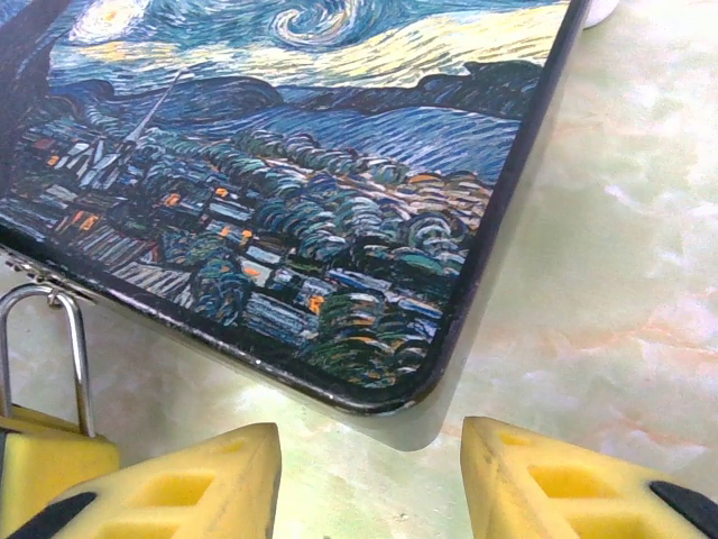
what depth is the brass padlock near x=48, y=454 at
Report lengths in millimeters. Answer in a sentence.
Along the camera's viewing axis, the brass padlock near x=48, y=454 is 114 millimeters out.
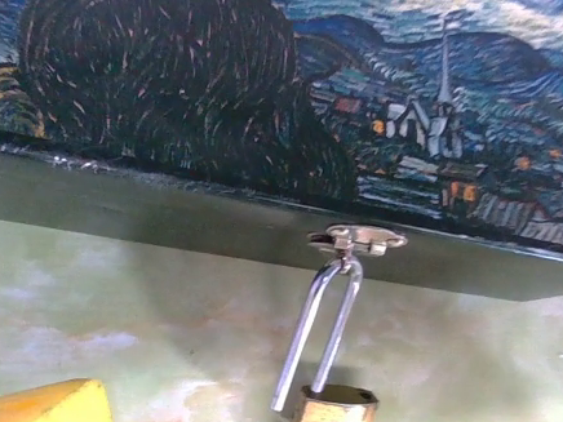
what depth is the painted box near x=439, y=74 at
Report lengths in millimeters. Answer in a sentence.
Along the camera's viewing axis, the painted box is 152 millimeters out.
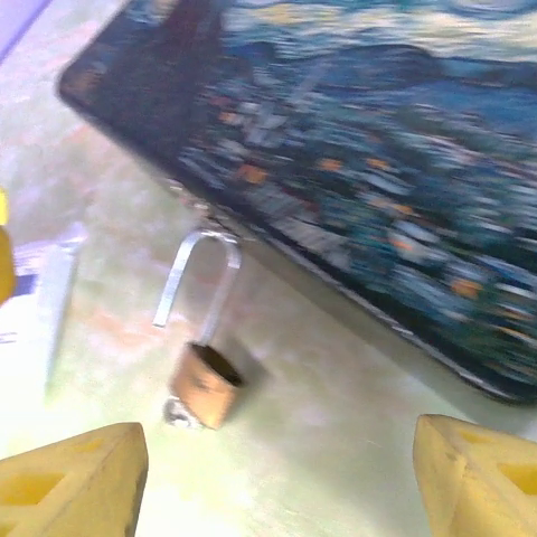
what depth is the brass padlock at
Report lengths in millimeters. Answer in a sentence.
Along the camera's viewing axis, the brass padlock is 183 millimeters out.
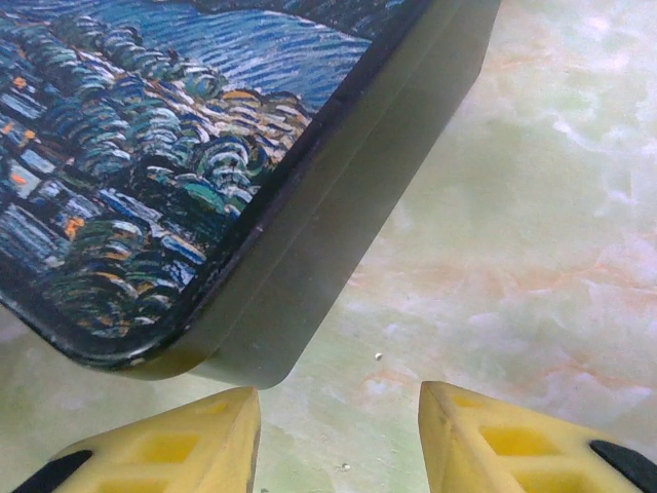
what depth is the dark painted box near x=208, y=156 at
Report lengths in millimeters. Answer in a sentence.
Along the camera's viewing axis, the dark painted box is 69 millimeters out.
